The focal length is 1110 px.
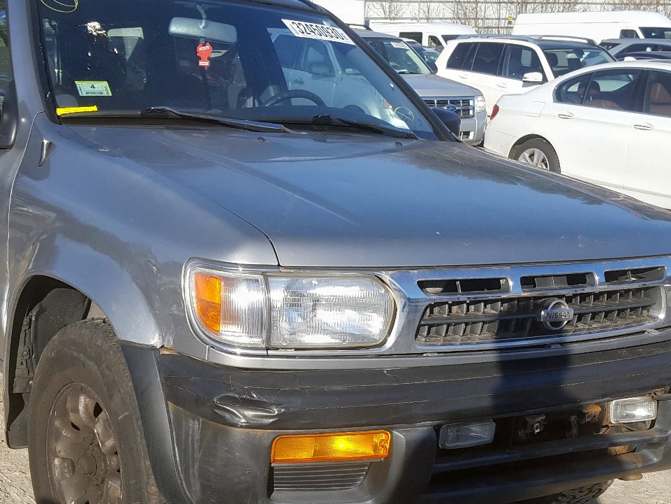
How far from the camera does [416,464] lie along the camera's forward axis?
272 centimetres

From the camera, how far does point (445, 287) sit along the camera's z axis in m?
2.82

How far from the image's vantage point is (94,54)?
3.77 m

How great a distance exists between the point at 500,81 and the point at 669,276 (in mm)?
13450

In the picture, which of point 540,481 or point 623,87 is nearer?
point 540,481

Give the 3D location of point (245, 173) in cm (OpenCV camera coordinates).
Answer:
(-25, -22, 310)

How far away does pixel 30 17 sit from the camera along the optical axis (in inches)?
147

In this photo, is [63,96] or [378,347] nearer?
[378,347]

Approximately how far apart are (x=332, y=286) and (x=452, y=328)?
1.17 ft

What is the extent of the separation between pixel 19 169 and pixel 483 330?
5.15 ft

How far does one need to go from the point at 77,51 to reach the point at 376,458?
1862mm

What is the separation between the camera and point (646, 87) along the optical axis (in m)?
10.9

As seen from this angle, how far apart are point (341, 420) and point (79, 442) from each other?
0.92 m

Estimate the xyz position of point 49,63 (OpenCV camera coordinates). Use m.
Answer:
(-0.95, -0.63, 3.66)

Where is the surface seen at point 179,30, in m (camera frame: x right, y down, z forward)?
(-0.57, -0.80, 4.01)

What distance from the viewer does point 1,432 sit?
4579 millimetres

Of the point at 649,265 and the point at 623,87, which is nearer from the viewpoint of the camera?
the point at 649,265

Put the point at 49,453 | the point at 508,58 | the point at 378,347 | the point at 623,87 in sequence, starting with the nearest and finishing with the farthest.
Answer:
1. the point at 378,347
2. the point at 49,453
3. the point at 623,87
4. the point at 508,58

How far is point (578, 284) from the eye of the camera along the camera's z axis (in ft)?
9.95

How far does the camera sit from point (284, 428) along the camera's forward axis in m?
2.60

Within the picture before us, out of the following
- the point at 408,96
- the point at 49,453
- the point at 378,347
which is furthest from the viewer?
the point at 408,96

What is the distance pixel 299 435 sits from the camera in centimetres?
263

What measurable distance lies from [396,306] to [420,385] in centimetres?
20
